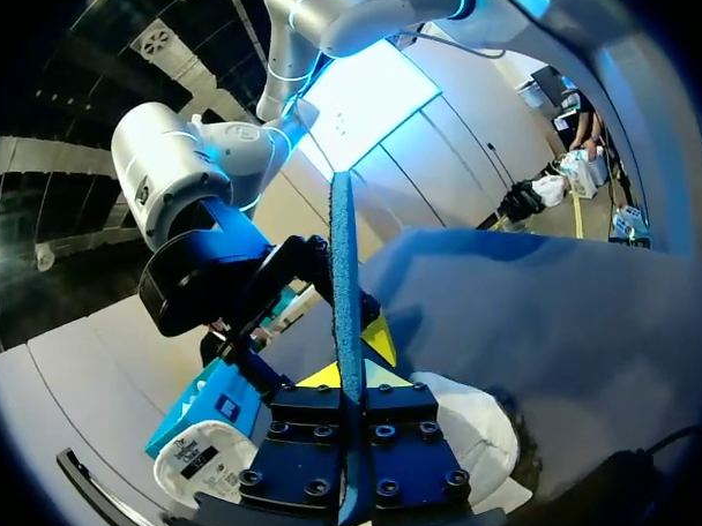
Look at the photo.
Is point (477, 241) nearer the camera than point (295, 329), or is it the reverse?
Point (477, 241).
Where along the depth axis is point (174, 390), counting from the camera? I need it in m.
Roughly 1.54m.
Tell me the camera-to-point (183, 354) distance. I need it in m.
Roughly 1.87m.
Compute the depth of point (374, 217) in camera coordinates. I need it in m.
Roughly 2.11m.
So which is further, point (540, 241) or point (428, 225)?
Point (428, 225).
